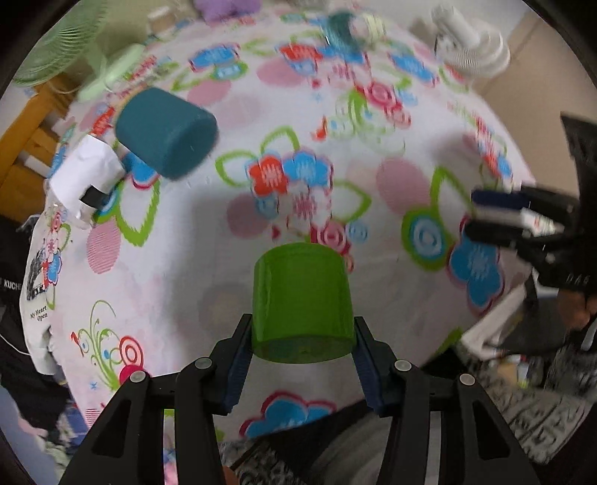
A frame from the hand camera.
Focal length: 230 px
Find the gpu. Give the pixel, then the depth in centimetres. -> can't see any gpu
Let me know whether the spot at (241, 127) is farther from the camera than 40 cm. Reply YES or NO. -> NO
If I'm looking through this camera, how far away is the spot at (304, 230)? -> 17.0 cm
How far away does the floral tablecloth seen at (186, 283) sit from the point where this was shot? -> 16.2 cm
